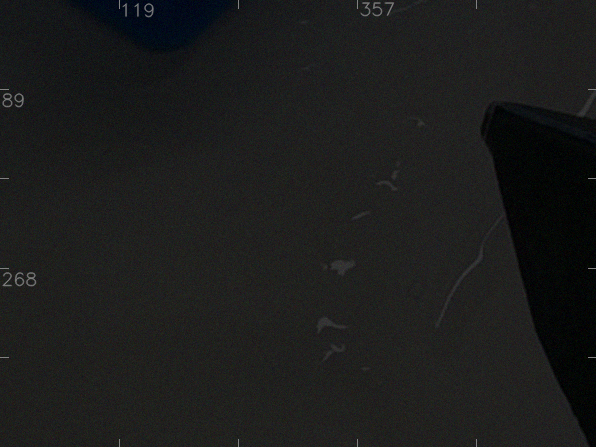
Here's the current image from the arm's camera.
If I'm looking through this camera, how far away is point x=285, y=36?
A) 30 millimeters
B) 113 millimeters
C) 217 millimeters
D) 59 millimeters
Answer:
C) 217 millimeters
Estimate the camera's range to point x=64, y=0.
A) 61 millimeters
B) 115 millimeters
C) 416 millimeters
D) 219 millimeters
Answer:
D) 219 millimeters
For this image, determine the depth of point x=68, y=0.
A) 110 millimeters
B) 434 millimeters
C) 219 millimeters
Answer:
C) 219 millimeters
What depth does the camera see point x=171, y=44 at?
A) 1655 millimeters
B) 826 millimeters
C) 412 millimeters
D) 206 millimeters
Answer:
D) 206 millimeters
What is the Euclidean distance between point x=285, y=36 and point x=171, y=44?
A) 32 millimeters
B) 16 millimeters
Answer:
A) 32 millimeters
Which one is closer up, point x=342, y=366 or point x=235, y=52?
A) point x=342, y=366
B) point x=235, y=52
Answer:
A) point x=342, y=366
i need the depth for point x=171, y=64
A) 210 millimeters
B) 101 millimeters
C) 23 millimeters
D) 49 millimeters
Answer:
A) 210 millimeters
